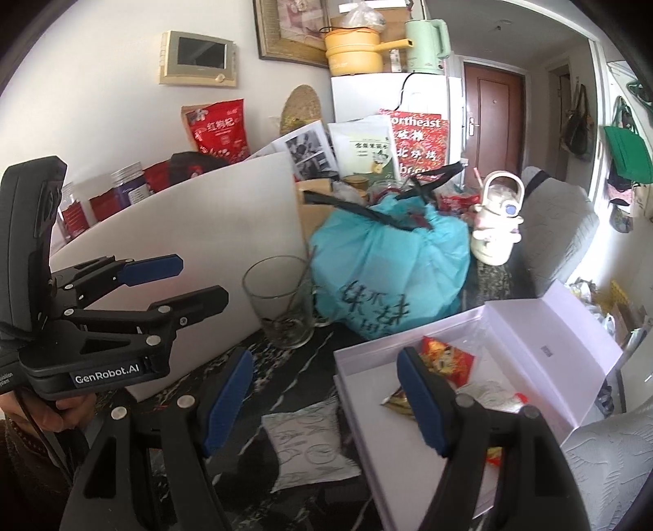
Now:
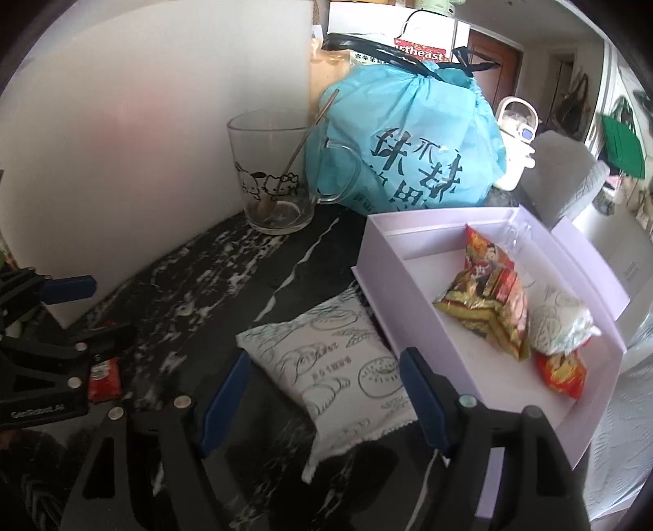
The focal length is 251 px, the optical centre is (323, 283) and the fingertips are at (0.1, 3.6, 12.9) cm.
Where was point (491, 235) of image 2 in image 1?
[452, 337]
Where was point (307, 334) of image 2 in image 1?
[292, 424]
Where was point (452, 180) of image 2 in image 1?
[402, 313]
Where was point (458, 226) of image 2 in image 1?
[416, 339]
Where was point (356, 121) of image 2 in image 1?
[328, 276]
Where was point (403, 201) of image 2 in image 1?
[367, 330]
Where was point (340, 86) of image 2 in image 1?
[318, 239]
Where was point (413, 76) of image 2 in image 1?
[370, 226]
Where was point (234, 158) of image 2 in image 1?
[251, 304]
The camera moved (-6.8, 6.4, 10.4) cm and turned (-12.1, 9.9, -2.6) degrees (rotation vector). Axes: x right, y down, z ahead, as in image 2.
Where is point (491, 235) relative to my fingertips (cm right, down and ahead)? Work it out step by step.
Match in image 1: (452, 337)
Lens distortion: too large to triangulate
Depth ≈ 24.3 cm
Right of the camera ≈ 19.6 cm
Down from the camera ≈ -5.5 cm
From the fingertips = (right, down, depth) − fingertips = (19.6, -5.5, 24.3) − (0.1, 3.6, 12.9) = (19.5, -9.1, 11.4) cm
Would the fingertips close on that exact spot? no
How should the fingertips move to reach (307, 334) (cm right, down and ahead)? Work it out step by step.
Match in image 1: (292, 424)
Lens distortion: too large to triangulate
Depth ≈ 13.8 cm
Right of the camera = (x − centre x) × depth ÷ focal length = (307 − 323) × 13.8 ÷ 251 = -0.9 cm
Down from the camera = (y − centre y) × depth ÷ focal length = (334 − 283) × 13.8 ÷ 251 = 2.8 cm
From the fingertips = (right, down, depth) − fingertips = (-0.9, 2.8, 13.8) − (0.1, 3.6, 12.9) = (-1.0, -0.8, 0.9) cm
Would the fingertips close on that exact spot? maybe
